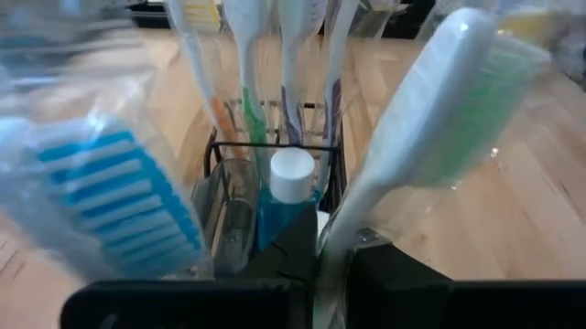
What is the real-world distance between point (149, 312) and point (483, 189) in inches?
14.24

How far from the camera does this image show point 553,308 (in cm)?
3.6

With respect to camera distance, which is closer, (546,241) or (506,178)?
(546,241)

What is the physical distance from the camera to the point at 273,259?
2.61 inches

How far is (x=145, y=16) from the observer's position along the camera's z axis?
1.904 ft

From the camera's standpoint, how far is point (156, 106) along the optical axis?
40.5cm

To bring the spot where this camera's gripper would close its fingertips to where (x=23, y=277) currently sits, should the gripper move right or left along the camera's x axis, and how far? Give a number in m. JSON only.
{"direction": "left", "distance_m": 0.230}

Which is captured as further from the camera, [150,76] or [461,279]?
[150,76]

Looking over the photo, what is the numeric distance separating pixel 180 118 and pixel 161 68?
0.490 ft

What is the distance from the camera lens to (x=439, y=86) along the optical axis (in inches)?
2.35

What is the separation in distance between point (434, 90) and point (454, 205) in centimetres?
28.3

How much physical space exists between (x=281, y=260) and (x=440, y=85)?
0.164ft

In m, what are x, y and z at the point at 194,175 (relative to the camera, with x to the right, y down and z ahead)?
(-0.109, 0.008, 0.320)

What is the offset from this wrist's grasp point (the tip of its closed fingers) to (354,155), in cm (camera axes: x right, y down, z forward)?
(6.1, -3.3, 24.8)

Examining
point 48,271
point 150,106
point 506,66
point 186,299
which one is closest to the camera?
point 186,299

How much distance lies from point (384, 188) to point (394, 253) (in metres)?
0.015

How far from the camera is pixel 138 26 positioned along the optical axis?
0.591 metres

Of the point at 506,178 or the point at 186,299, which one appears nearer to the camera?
the point at 186,299

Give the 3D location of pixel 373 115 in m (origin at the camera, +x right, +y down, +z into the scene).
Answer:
(0.110, -0.074, 0.420)

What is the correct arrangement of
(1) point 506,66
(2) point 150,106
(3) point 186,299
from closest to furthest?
(3) point 186,299
(1) point 506,66
(2) point 150,106

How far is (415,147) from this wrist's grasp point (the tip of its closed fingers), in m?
0.053

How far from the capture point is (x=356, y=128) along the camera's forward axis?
15.55 inches

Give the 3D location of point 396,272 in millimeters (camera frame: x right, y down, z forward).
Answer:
(21, 22, 60)

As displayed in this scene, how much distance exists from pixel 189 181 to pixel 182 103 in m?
0.152

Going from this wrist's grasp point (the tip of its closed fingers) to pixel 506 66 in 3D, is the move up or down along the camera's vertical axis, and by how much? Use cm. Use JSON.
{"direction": "up", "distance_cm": 4.0}

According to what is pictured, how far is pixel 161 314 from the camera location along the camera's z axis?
3.6cm

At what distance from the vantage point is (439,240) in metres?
0.273
